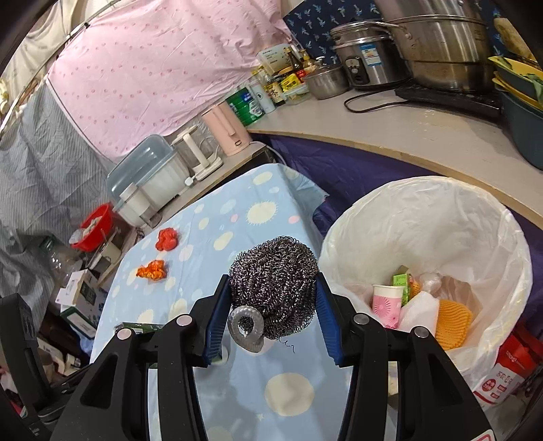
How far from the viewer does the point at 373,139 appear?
33.6 cm

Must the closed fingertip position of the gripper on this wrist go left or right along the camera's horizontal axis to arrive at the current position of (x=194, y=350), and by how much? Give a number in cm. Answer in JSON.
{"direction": "left", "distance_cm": 2.9}

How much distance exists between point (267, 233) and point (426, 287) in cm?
31.5

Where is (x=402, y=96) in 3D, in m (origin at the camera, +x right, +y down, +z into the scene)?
(0.308, -0.312, 0.357)

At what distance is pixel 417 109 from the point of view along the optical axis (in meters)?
0.340

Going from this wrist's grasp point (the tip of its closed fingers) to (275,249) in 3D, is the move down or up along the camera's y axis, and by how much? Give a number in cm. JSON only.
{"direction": "up", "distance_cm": 2.4}

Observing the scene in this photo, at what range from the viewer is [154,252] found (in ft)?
1.739

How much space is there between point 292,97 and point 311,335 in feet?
2.937

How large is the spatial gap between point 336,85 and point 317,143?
0.916 feet

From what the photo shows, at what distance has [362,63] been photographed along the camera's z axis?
462 mm

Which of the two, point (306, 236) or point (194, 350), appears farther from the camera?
point (306, 236)

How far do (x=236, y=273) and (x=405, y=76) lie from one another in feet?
2.534

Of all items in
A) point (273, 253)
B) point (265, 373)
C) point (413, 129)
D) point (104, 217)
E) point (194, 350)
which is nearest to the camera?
point (194, 350)

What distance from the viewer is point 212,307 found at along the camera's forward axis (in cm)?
8.5

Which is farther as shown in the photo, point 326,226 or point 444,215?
point 326,226

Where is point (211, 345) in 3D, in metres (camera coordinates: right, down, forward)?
(-0.023, 0.044, 0.068)

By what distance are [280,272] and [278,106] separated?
42.69 inches

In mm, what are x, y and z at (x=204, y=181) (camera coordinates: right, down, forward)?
(-290, -196, 840)

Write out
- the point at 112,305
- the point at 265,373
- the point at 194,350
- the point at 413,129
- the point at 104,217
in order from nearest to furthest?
the point at 194,350 < the point at 265,373 < the point at 413,129 < the point at 112,305 < the point at 104,217

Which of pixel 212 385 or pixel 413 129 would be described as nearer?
pixel 212 385

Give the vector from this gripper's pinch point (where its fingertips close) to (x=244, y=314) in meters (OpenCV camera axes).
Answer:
(-0.016, 0.007, -0.028)

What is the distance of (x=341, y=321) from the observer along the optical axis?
76mm

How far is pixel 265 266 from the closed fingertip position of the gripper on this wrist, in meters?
0.020

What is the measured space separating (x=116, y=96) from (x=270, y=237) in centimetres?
106.1

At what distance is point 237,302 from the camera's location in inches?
4.35

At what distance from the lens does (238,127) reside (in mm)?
849

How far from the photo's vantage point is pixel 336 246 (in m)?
0.237
